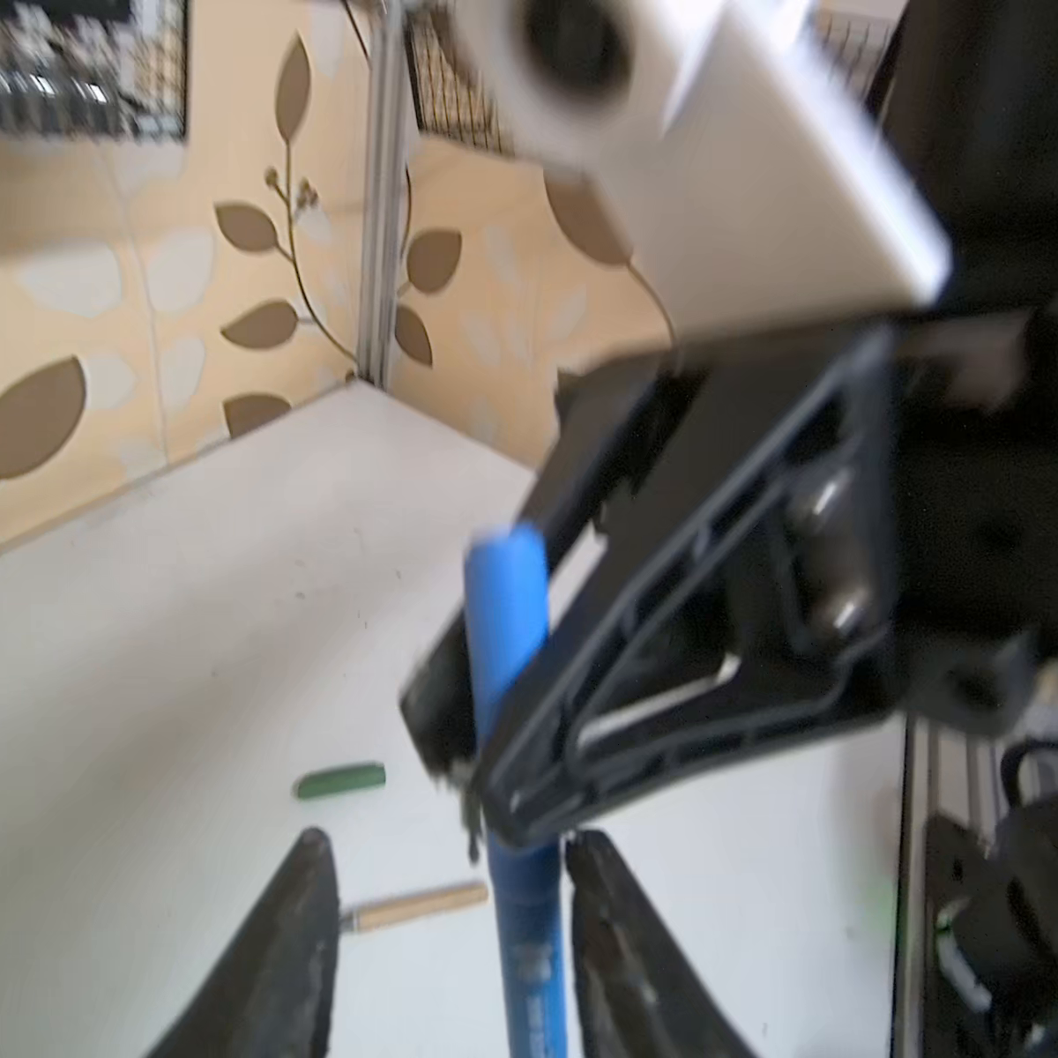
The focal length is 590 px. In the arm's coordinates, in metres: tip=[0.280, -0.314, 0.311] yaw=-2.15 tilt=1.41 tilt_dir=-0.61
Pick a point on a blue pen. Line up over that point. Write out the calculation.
Blue pen: at (508, 560)
Going straight down, the gripper lands at: (453, 868)
Error right in the picture: about 0.002 m
Error up in the picture: about 0.022 m
Picture right, in the arm's axes = (cos(yaw), sin(yaw)) = (cos(-2.15), sin(-2.15)) = (-0.547, -0.837)
Picture up, in the arm's axes = (-sin(yaw), cos(yaw)) = (0.837, -0.547)
Move = error right * picture right + error up * picture up = 0.002 * (-0.547, -0.837) + 0.022 * (0.837, -0.547) = (0.017, -0.014) m
Target = tip + move = (0.280, -0.314) + (0.017, -0.014) = (0.297, -0.328) m
Distance to move = sqrt(0.017^2 + (-0.014)^2) = 0.022 m
Lined up before moving (within 0.02 m)? 0.022 >= 0.02, so no
